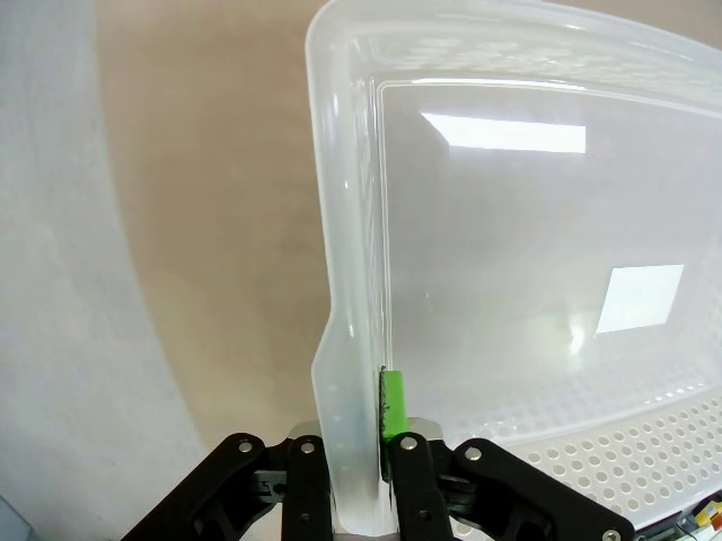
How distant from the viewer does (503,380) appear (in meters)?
0.188

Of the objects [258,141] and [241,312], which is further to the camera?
[241,312]

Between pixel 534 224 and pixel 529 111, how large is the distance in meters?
0.047

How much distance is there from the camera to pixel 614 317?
0.177 metres

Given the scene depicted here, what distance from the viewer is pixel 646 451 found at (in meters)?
0.176

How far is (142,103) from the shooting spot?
12.5 cm

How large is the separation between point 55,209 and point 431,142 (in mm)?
161

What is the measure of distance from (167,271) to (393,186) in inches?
3.83

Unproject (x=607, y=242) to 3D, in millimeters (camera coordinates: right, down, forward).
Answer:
(113, -15, 163)

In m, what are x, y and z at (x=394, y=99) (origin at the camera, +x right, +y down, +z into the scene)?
(0.012, -0.064, 0.139)

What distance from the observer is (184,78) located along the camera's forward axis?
12.2 cm

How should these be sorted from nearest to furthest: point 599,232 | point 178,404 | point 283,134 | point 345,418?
point 345,418 < point 283,134 < point 599,232 < point 178,404

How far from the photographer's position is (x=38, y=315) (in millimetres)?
167

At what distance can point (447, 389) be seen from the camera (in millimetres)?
190

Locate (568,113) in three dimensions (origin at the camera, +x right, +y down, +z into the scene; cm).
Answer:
(8.3, -6.5, 14.0)

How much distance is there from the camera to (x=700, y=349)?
0.187 meters

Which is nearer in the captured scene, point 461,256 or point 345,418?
point 345,418

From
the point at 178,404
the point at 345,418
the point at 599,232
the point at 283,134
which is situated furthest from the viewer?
the point at 178,404

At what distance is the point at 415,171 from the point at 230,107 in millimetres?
72

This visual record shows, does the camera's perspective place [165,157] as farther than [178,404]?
No

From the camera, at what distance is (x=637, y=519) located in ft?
0.466

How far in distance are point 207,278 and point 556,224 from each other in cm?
14.7

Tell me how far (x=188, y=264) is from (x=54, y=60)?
0.105 meters
